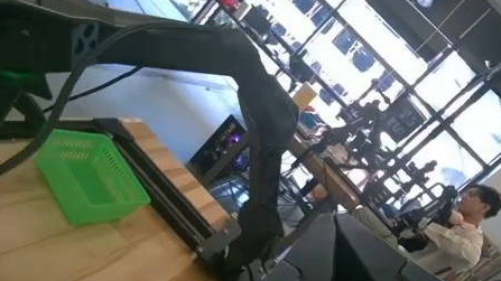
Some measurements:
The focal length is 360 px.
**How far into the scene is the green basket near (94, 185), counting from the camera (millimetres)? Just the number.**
597

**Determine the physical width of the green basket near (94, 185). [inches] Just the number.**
4.8

